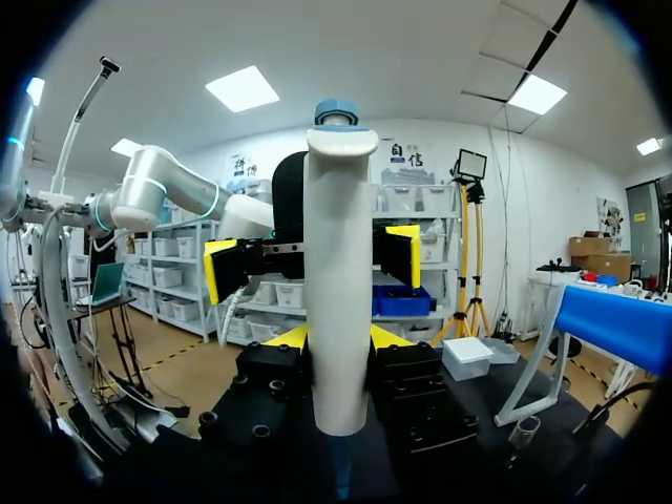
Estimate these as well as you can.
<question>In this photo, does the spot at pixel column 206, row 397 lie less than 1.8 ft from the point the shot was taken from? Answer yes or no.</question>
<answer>no</answer>
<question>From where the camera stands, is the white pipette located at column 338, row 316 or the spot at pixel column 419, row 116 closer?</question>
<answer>the white pipette located at column 338, row 316</answer>
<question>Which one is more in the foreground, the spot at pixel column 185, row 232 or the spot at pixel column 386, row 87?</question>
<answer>the spot at pixel column 386, row 87</answer>
